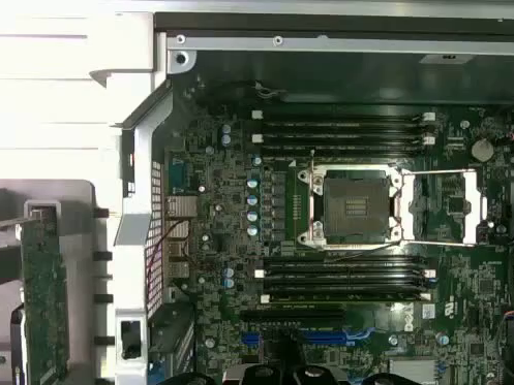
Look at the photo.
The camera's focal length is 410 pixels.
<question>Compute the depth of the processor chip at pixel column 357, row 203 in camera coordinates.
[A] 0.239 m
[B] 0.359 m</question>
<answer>[B] 0.359 m</answer>
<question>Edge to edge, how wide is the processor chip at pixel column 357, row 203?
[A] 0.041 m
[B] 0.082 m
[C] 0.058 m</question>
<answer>[C] 0.058 m</answer>
